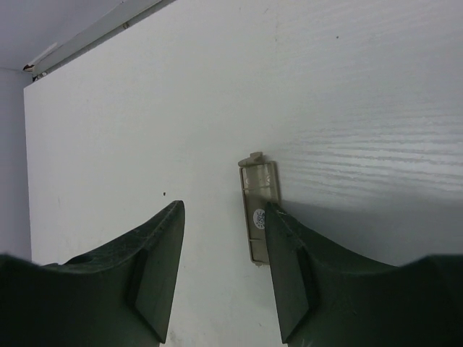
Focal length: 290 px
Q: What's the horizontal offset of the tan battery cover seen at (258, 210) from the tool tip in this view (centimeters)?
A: Something like 1.8 cm right.
